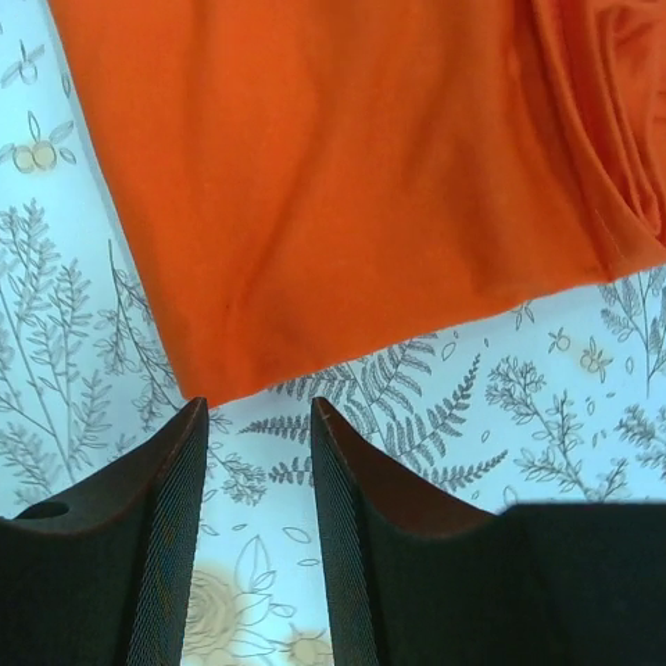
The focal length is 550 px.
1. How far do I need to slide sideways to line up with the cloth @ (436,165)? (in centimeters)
6.5 centimeters to the right or so.
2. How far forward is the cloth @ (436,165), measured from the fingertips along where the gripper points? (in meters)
That'd be 0.096 meters.
